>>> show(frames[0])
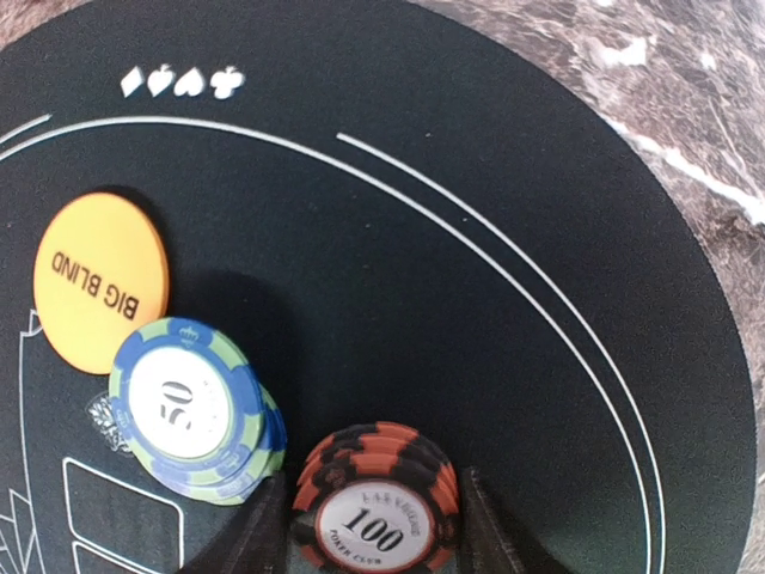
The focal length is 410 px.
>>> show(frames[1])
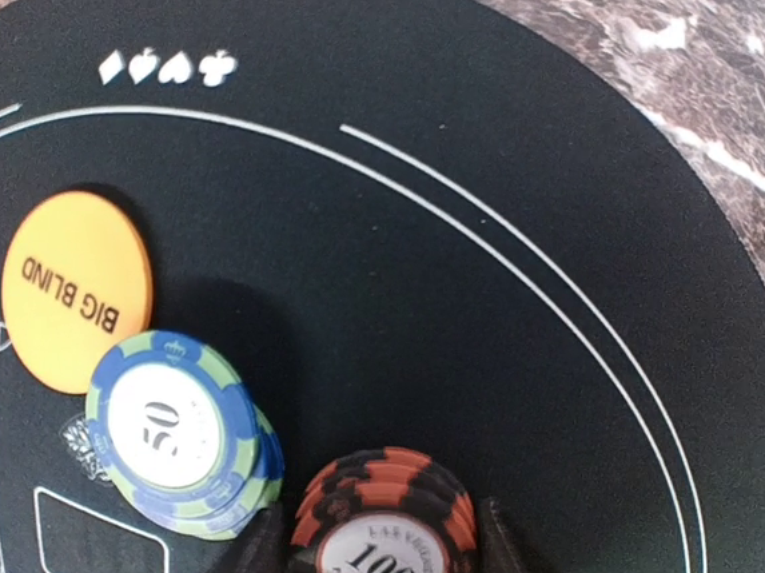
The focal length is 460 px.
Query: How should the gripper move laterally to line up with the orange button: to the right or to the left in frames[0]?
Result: Left
